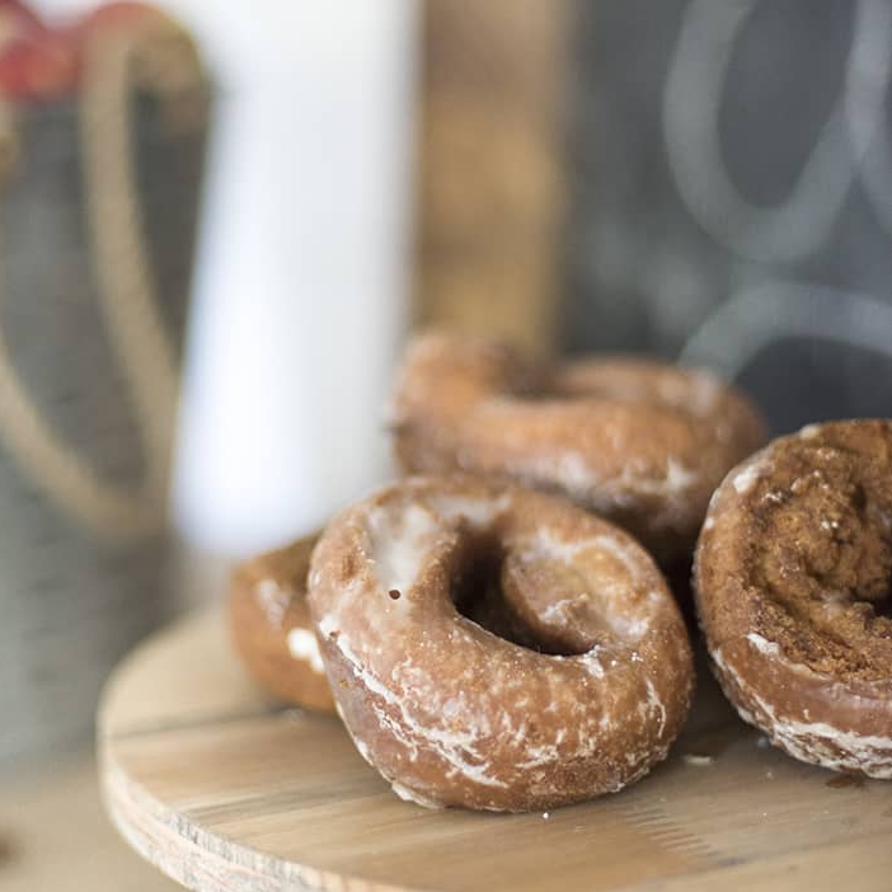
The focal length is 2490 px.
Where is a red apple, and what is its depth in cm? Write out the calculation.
Location: (116, 18)
Endpoints: (67, 27), (164, 10)
Span in pixels = sqrt((164 - 67)**2 + (27 - 10)**2) = 98 px
Real span ~ 3.6 cm
Distance = focal length * real span / span in pixels = 2490 * 3.6 / 98 = 91.5 cm
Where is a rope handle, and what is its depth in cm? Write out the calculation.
Location: (111, 275)
Endpoints: (74, 521), (97, 36)
Span in pixels = sqrt((97 - 74)**2 + (521 - 36)**2) = 486 px
Real span ~ 17.4 cm
Distance = focal length * real span / span in pixels = 2490 * 17.4 / 486 = 89.1 cm
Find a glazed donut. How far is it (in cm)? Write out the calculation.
Location: (498, 644)
Endpoints: (315, 557), (677, 729)
Span in pixels = sqrt((677 - 315)**2 + (729 - 557)**2) = 401 px
Real span ~ 9.8 cm
Distance = focal length * real span / span in pixels = 2490 * 9.8 / 401 = 60.9 cm
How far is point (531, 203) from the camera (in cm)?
97.9
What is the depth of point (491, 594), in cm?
64.2
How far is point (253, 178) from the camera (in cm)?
113.2
